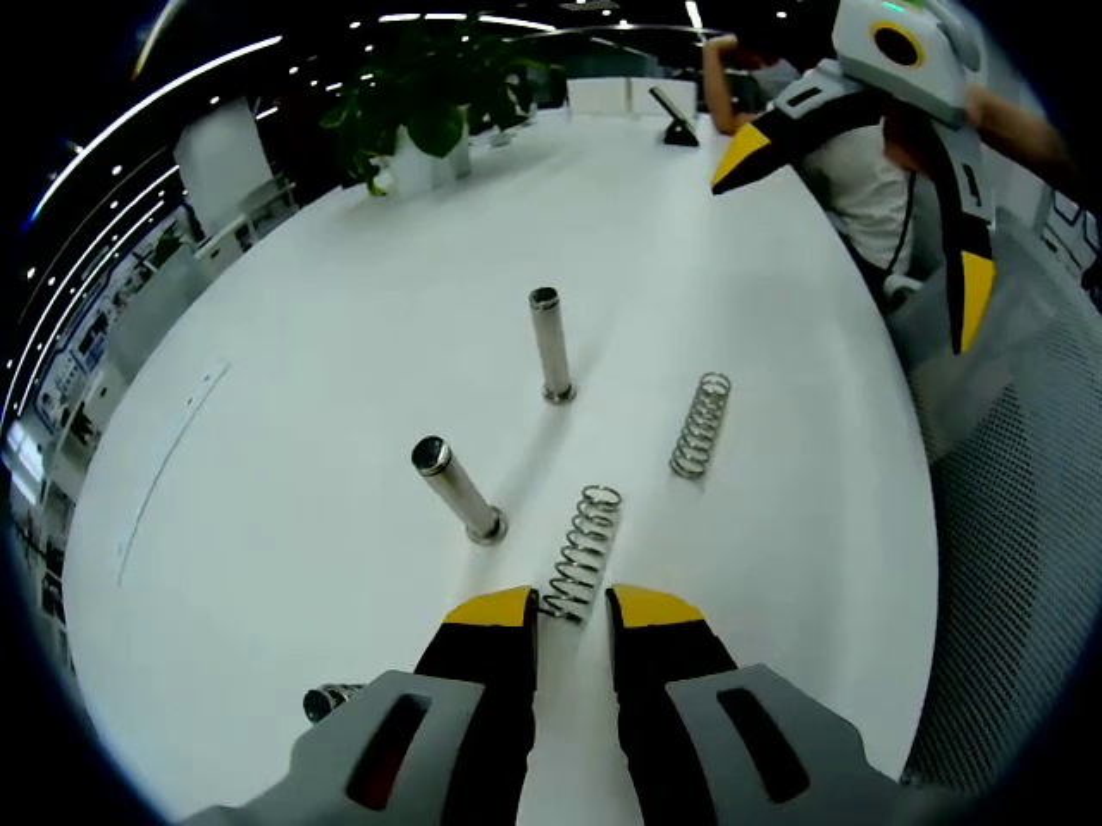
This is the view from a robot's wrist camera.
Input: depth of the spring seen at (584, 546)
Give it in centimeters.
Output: That's 13.7 centimeters.
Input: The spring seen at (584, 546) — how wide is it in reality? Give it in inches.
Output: It measures about 0.7 inches.
